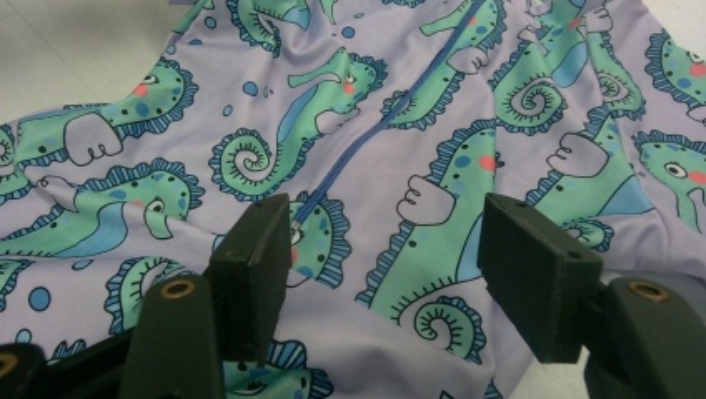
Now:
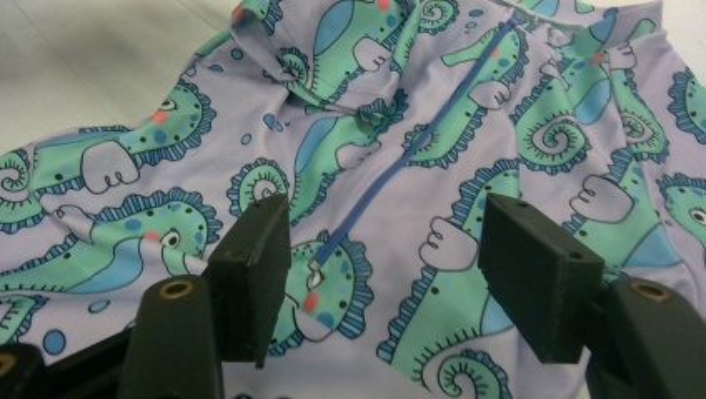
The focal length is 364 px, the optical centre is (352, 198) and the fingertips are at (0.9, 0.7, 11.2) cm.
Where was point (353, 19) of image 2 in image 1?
out of view
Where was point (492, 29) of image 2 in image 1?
out of view
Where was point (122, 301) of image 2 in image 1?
[105, 260]
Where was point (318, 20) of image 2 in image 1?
out of view
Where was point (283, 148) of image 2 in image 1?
[264, 119]
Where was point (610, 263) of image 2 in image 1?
[584, 214]
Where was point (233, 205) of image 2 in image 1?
[216, 174]
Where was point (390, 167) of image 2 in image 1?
[368, 131]
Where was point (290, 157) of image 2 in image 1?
[272, 127]
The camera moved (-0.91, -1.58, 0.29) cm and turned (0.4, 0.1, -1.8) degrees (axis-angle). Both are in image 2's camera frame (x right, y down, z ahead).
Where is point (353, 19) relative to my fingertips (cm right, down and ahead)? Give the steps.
Match in image 1: out of view, so can't triangulate
Estimated depth ≈ 20.8 cm
Right of the camera ≈ 0.1 cm
Down from the camera ≈ -10.4 cm
Offset = (right, down, depth) - fingertips = (0.1, -10.4, 20.8) - (0.9, 0.7, 11.2) = (-0.8, -11.1, 9.6) cm
Would the fingertips close on that exact spot? no
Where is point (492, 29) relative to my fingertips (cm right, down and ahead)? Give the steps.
Match in image 1: out of view, so can't triangulate
Estimated depth ≈ 21.3 cm
Right of the camera ≈ 8.3 cm
Down from the camera ≈ -10.1 cm
Offset = (right, down, depth) - fingertips = (8.3, -10.1, 21.3) - (0.9, 0.7, 11.2) = (7.4, -10.8, 10.1) cm
Would the fingertips close on that exact spot? no
